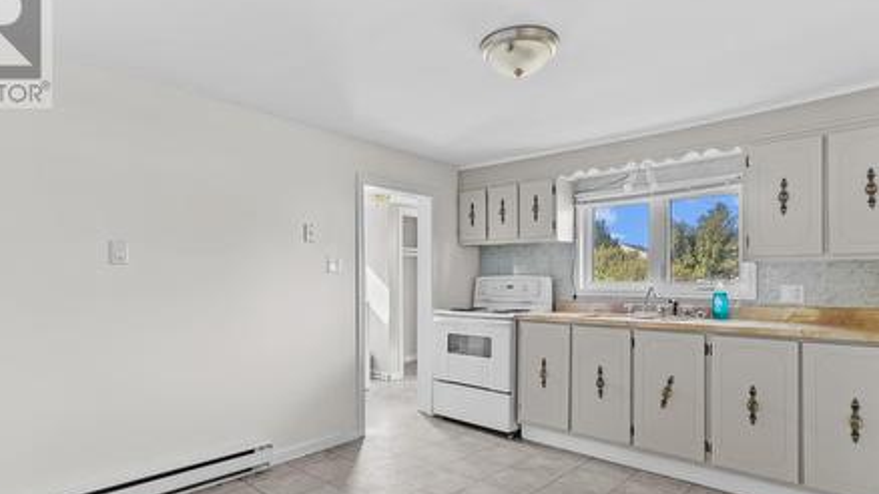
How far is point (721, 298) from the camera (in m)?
3.18
